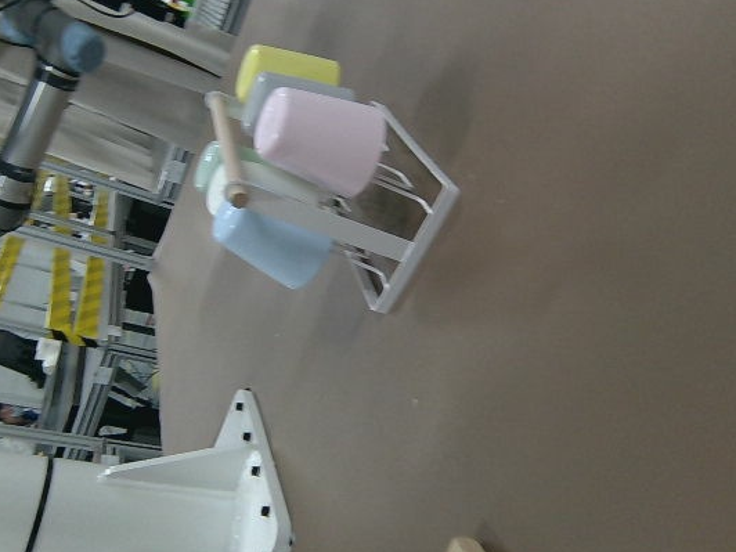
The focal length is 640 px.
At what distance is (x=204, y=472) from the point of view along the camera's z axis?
28.16 inches

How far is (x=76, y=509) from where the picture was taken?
2.098 feet

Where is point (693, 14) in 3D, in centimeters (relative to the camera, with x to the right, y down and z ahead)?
(18.3, -14.7, 36.4)

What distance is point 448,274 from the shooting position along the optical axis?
50.6 centimetres

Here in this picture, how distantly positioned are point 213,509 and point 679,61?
0.623m

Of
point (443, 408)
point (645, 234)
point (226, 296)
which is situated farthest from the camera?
point (226, 296)

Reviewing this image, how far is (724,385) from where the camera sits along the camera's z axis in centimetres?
29.3

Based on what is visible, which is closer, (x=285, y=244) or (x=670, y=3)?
(x=670, y=3)

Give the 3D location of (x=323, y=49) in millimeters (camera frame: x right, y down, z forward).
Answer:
(-67, -339, 956)

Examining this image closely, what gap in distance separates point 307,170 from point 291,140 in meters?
0.030

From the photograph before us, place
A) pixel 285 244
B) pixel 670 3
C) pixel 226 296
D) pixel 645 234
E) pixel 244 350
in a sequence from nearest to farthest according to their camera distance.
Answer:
pixel 645 234 < pixel 670 3 < pixel 285 244 < pixel 244 350 < pixel 226 296

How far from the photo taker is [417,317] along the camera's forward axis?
530mm

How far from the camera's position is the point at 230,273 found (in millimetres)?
1077

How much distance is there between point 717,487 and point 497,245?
0.222 meters

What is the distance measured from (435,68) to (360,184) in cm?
18.8

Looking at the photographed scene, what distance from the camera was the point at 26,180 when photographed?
3.776 feet

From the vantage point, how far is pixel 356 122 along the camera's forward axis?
19.22 inches

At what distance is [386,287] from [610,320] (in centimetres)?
23.4

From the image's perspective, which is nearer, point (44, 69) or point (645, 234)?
point (645, 234)

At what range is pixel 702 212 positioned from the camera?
32.6cm

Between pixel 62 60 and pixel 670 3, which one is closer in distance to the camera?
pixel 670 3

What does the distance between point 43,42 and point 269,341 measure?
0.684 metres

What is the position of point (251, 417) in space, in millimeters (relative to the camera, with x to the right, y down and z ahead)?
(-141, 170, 765)
